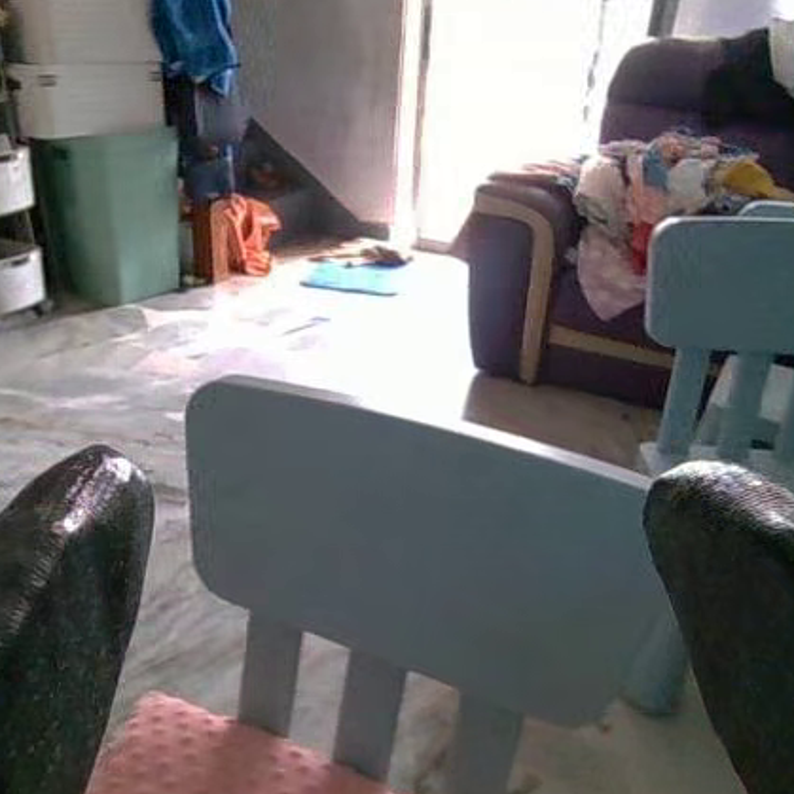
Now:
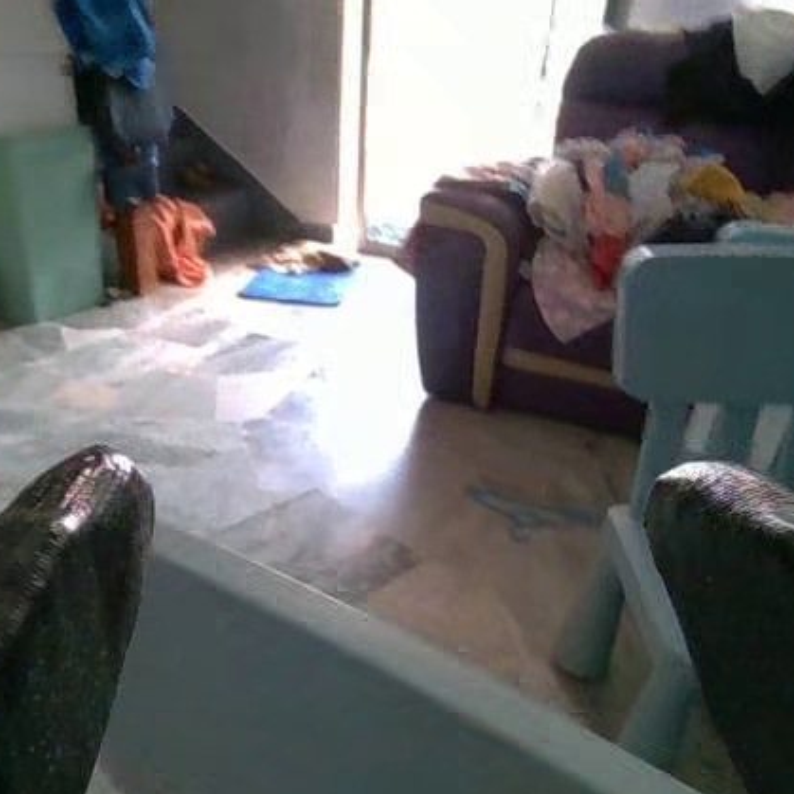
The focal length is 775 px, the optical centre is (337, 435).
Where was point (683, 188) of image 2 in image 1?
[717, 182]
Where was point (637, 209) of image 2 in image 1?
[674, 200]
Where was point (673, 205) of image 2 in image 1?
[707, 197]
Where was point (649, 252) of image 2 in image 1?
[671, 221]
